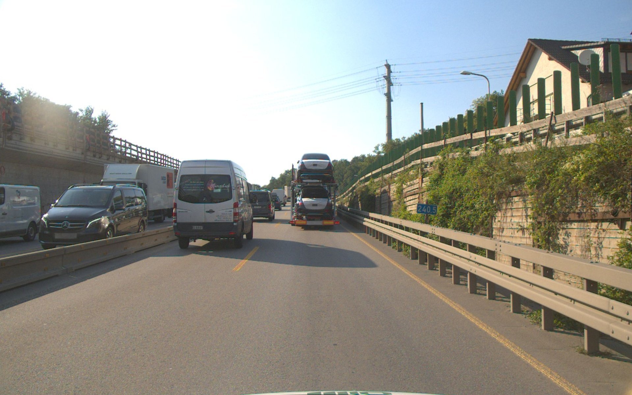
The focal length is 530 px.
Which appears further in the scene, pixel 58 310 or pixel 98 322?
pixel 58 310

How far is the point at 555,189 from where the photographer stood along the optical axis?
29.4 ft

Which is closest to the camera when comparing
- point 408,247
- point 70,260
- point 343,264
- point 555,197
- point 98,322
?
point 98,322

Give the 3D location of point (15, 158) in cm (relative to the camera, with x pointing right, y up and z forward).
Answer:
(-1641, 184, 2857)

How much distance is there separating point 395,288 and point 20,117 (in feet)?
85.1

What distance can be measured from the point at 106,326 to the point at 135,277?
4004mm

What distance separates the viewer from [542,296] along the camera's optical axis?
608 centimetres

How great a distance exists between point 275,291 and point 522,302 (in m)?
3.85

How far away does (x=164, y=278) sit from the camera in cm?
1012

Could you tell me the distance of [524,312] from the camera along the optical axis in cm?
724

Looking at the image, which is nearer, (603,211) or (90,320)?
(90,320)

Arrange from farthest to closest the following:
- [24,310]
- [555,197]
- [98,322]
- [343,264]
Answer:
1. [343,264]
2. [555,197]
3. [24,310]
4. [98,322]

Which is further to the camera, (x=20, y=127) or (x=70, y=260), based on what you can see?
(x=20, y=127)

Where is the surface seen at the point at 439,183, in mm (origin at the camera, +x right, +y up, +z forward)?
(3522, 317, 15871)

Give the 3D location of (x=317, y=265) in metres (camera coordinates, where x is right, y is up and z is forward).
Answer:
(-0.08, -1.56, 12.34)

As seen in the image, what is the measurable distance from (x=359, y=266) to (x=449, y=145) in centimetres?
585

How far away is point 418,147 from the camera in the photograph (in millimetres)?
19867

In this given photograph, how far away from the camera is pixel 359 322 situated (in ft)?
21.5

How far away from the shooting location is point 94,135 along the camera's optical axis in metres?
37.9

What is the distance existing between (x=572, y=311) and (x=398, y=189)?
16.5 meters

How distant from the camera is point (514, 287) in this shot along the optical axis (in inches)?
269

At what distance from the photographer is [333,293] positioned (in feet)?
28.2

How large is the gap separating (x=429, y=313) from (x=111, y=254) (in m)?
9.08
